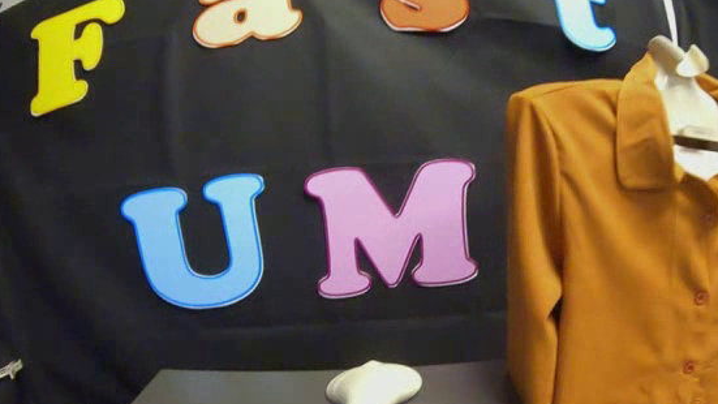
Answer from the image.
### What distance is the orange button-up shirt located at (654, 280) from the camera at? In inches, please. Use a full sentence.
The orange button-up shirt located at (654, 280) has a depth from the camera of 13.9 in.

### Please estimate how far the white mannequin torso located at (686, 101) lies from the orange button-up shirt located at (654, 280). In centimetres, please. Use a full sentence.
The direct distance between the white mannequin torso located at (686, 101) and the orange button-up shirt located at (654, 280) works out to 23.5 cm.

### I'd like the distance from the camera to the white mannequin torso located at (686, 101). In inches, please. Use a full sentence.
The white mannequin torso located at (686, 101) has a depth from the camera of 14.1 in.

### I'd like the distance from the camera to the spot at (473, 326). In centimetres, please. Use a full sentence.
The distance from the camera to the spot at (473, 326) is 91.7 cm.

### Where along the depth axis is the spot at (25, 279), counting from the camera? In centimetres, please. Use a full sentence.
In camera coordinates, the spot at (25, 279) has a depth of 80.5 cm.

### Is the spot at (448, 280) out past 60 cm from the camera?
yes

